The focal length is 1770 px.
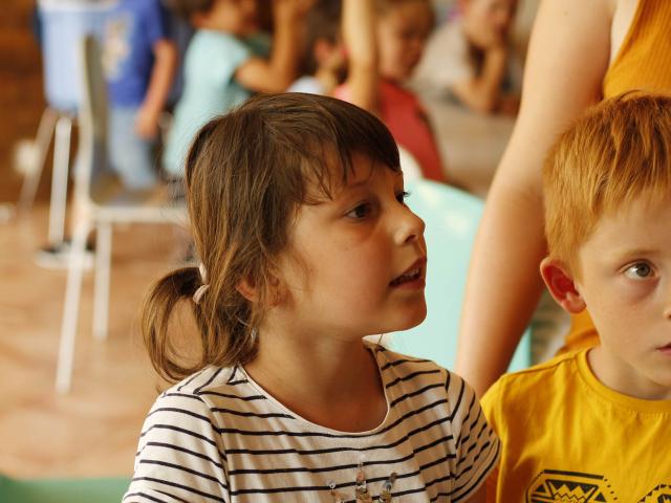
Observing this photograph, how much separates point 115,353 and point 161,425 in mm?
4784

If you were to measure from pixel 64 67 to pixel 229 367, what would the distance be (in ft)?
21.4

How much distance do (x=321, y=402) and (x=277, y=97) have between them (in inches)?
11.3

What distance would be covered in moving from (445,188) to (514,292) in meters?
0.72

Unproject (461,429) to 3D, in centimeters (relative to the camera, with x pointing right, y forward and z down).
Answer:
(12, 168, 17)

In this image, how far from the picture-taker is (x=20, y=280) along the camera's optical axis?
7.63 m

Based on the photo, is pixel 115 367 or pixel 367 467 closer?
pixel 367 467

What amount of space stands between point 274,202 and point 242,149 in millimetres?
61

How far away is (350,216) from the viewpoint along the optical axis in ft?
5.11

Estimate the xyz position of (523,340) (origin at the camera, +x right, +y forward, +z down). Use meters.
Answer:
(0.25, 2.34, 0.12)

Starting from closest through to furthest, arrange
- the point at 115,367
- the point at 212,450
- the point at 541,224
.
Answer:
the point at 212,450, the point at 541,224, the point at 115,367

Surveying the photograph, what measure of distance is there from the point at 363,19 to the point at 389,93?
1.06 meters

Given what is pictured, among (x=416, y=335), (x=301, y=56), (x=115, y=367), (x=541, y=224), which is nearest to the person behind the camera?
(x=541, y=224)

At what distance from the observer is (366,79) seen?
18.1 feet

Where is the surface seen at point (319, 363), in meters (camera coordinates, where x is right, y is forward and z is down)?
(-0.02, 1.64, 0.10)

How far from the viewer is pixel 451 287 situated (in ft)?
8.40

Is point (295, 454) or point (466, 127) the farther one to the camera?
point (466, 127)

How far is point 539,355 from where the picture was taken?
7.92 ft

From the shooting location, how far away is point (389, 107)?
641 cm

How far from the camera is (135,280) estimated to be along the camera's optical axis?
7.77 metres

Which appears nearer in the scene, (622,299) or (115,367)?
(622,299)

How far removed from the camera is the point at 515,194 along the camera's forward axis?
2.03 m

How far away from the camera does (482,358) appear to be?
79.9 inches
